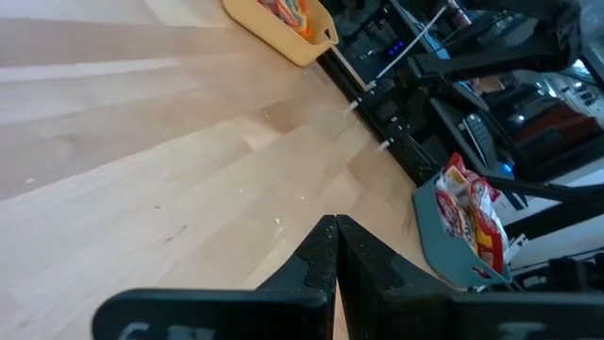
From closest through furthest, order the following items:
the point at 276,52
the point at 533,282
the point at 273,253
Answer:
1. the point at 273,253
2. the point at 276,52
3. the point at 533,282

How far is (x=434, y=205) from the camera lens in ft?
1.790

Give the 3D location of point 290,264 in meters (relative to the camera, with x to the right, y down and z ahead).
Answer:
(-0.003, 0.021, 0.069)

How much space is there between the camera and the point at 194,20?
41.6cm

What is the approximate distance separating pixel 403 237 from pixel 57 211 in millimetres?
449

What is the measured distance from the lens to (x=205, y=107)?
13.37 inches

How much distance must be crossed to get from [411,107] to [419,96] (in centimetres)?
2.6

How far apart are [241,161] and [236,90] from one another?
0.115 meters

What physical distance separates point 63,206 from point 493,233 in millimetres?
528

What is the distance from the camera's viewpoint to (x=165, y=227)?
0.236 meters

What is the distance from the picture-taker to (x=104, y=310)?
36 millimetres

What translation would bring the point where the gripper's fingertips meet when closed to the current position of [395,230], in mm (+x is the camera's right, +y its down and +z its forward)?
(137, 74, 383)

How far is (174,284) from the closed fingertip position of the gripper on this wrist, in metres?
0.162

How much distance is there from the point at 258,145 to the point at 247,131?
2.1 cm

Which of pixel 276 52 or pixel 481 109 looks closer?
pixel 276 52

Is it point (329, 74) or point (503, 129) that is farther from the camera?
point (503, 129)

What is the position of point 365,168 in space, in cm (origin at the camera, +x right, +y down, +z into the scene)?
(10.7, -0.8, 53.7)

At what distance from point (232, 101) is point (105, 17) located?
0.151 metres

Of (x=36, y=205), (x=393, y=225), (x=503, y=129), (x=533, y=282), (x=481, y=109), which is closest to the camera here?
(x=36, y=205)

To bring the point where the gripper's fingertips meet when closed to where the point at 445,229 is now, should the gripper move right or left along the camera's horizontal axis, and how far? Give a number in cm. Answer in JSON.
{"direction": "right", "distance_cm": 22.2}

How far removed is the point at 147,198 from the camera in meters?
0.238

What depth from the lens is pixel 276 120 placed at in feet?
1.387

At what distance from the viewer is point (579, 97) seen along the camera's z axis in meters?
2.826

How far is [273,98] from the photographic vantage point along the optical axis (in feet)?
1.471

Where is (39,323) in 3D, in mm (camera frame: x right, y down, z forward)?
(-142, 80, 161)

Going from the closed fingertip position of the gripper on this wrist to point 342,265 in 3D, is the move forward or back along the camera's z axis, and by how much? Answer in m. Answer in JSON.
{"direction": "back", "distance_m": 0.022}

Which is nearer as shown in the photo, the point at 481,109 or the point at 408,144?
the point at 408,144
